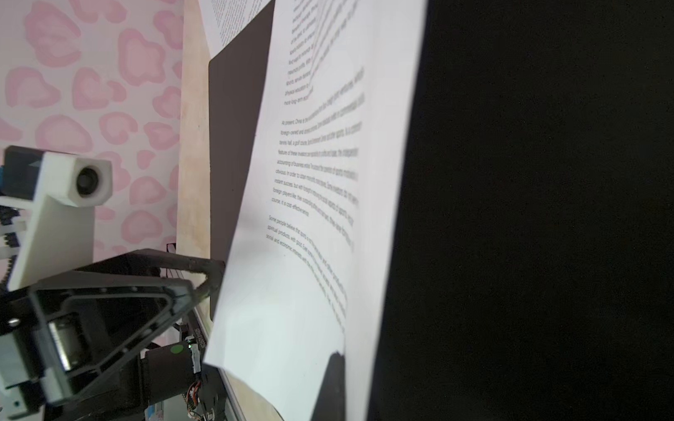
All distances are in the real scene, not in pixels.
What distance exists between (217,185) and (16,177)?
0.17 m

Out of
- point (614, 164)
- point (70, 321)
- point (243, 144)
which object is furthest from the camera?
point (243, 144)

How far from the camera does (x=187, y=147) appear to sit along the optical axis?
0.47 m

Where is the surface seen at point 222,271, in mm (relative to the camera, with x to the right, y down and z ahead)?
(-87, 44, 217)

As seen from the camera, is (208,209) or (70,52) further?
(70,52)

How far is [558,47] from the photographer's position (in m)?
0.08

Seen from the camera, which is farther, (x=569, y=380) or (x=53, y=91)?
(x=53, y=91)

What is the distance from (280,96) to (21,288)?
18.6 centimetres

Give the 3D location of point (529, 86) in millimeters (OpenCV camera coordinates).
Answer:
(58, -35, 83)

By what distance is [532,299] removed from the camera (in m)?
0.09

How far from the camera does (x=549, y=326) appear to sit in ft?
0.27

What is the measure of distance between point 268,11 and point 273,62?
0.04 meters

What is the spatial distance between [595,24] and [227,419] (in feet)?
1.38

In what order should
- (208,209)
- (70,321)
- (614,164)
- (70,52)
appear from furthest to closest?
1. (70,52)
2. (208,209)
3. (70,321)
4. (614,164)

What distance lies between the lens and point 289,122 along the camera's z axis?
19.1cm

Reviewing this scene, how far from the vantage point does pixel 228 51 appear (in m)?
0.30

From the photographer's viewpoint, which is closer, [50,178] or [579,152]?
[579,152]

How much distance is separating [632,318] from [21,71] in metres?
0.73

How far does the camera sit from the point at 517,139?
0.09m

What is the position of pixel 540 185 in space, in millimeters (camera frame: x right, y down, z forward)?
(61, -7, 82)

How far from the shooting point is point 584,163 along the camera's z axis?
0.242ft

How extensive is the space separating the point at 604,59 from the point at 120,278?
0.767 feet

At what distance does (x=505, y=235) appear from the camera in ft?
0.30
